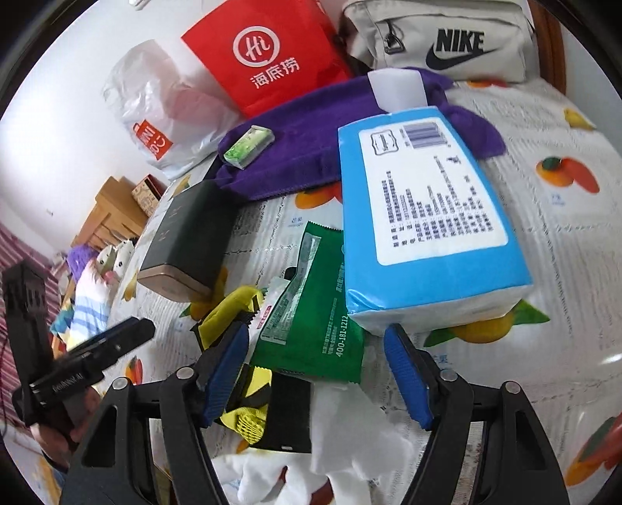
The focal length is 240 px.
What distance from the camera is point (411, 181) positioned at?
4.58 inches

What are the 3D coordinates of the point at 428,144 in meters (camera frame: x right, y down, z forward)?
(0.071, -0.075, 0.124)

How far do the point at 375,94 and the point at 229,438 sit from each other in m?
0.373

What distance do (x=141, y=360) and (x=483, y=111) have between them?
21.26 inches

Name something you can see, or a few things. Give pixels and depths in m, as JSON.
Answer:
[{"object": "blue tissue pack", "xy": [423, 210], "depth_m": 0.106}, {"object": "small green tissue pack", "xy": [249, 146], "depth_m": 0.313}, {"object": "green packet", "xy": [315, 307], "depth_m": 0.134}, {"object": "yellow-and-black pouch", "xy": [233, 307], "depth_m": 0.152}, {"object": "white sponge", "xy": [397, 87], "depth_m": 0.169}, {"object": "purple towel", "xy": [311, 143], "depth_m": 0.285}]

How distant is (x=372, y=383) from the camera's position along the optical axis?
0.422 feet

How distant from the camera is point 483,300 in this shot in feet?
0.279

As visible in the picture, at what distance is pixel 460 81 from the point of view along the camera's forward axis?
249 millimetres

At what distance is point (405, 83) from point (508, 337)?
0.718 ft

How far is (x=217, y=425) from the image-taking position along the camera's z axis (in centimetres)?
15.2

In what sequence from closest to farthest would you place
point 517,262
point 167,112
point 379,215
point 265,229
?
point 517,262
point 379,215
point 265,229
point 167,112

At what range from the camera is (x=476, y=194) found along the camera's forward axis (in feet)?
0.319

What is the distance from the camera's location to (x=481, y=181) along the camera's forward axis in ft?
0.326

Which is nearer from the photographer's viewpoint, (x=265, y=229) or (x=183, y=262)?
(x=183, y=262)

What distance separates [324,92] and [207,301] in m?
0.347

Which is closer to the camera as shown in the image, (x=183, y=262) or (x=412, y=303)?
(x=412, y=303)

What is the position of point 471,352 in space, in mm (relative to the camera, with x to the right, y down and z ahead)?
(91, 52, 111)

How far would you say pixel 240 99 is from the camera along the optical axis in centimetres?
37.5
